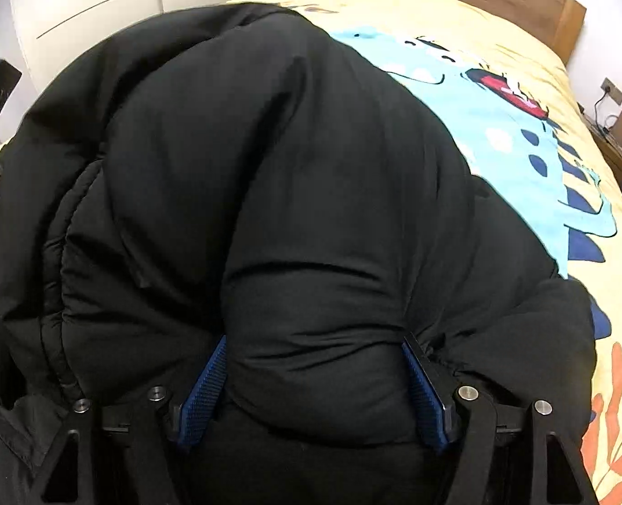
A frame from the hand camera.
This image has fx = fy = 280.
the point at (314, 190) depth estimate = 8 cm.
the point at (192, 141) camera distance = 8 cm.
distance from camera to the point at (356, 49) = 39 cm.
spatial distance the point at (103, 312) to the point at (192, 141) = 7 cm.
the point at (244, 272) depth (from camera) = 9 cm.
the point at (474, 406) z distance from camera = 6 cm.
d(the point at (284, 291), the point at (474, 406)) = 7 cm.
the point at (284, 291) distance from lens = 8 cm.
